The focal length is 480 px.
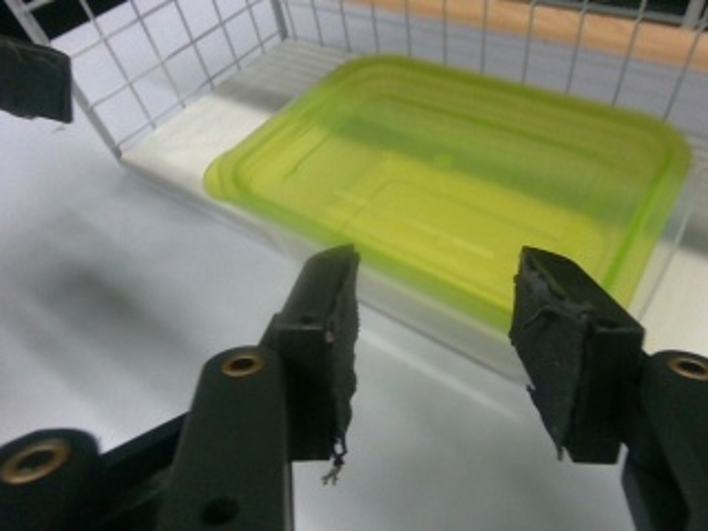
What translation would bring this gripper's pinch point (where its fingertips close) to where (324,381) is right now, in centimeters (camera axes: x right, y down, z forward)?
(-2.1, 1.1, -3.7)

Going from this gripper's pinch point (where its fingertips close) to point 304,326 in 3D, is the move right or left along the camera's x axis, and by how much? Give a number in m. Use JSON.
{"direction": "left", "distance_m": 0.024}

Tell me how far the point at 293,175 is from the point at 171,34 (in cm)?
29.4

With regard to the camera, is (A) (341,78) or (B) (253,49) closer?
(A) (341,78)

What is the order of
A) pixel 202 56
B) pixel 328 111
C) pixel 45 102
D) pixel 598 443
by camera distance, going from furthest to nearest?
pixel 202 56
pixel 328 111
pixel 45 102
pixel 598 443

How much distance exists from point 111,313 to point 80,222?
77mm

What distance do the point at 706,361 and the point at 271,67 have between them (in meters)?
0.329

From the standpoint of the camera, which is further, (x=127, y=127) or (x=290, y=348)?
(x=127, y=127)

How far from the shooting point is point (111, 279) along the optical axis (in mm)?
253

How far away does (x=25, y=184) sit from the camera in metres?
0.316

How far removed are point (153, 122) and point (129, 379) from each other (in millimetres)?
171

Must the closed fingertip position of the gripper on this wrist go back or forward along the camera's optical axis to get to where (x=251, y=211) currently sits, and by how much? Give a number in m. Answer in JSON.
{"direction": "forward", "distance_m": 0.066}

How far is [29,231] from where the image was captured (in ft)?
0.939

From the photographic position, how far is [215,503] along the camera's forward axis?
49 mm

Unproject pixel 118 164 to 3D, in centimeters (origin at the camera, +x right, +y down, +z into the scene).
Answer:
(-14.8, -6.4, 31.4)

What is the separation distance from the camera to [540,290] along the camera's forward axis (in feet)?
0.280

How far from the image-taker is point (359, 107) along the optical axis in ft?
0.726

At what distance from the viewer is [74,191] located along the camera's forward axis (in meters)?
0.303

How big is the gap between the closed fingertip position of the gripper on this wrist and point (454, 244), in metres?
0.098

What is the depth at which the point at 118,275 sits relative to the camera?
9.98 inches

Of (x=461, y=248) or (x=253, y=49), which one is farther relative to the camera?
(x=253, y=49)

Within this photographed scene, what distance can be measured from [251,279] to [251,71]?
0.571 ft

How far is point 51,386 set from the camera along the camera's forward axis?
217 millimetres

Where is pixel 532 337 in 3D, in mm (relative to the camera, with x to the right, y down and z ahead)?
(34, 13, 88)

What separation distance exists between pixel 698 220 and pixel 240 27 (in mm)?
330

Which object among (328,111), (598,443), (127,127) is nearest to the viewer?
(598,443)

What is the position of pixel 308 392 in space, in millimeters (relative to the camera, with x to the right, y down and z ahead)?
(-7, 20, 75)
